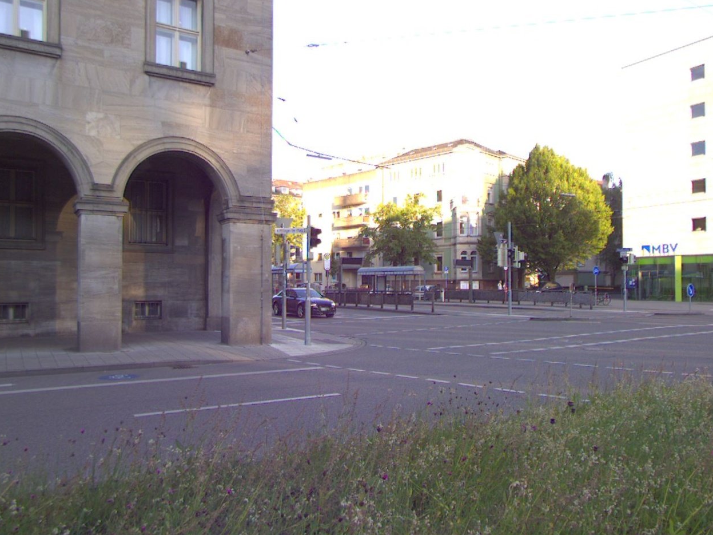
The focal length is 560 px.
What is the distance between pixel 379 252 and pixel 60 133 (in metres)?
60.5

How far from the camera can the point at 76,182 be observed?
1262 centimetres

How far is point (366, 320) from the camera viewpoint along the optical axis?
78.3 ft

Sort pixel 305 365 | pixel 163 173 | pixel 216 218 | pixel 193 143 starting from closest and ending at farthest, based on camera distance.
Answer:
pixel 305 365 → pixel 193 143 → pixel 216 218 → pixel 163 173

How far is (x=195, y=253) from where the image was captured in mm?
17594

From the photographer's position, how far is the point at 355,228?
2962 inches

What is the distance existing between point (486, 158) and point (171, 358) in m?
59.6

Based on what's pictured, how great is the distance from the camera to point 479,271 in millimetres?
65332

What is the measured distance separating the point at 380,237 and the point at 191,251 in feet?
151

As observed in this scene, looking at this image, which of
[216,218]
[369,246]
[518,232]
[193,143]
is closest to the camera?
[193,143]

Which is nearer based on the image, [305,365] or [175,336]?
[305,365]

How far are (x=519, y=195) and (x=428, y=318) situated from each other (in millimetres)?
37096

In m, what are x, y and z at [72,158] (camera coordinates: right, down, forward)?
(-6.47, -2.39, 12.51)

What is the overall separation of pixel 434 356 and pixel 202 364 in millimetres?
5170

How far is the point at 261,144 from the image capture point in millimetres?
15193

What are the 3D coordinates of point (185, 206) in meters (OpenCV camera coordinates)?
(-5.40, -1.84, 17.47)

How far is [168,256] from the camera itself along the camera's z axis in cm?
1712

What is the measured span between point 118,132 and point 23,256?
478cm

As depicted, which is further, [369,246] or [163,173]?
[369,246]

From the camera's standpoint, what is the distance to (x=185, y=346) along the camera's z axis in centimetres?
1330

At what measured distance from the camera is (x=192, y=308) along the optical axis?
57.4 feet

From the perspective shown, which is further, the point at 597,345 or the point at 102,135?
the point at 597,345

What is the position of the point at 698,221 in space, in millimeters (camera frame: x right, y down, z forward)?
(33204, -4315, 56712)
